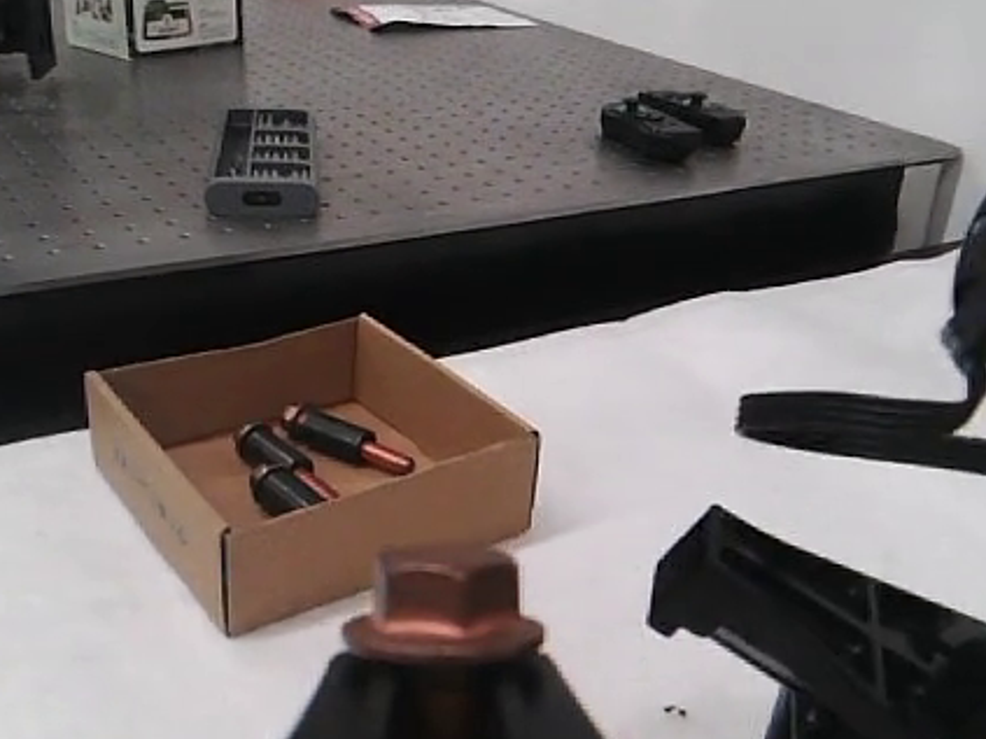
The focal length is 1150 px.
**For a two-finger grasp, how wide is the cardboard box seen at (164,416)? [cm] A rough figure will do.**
about 17 cm

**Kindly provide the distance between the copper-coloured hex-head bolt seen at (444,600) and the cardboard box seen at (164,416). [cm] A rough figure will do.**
about 44 cm

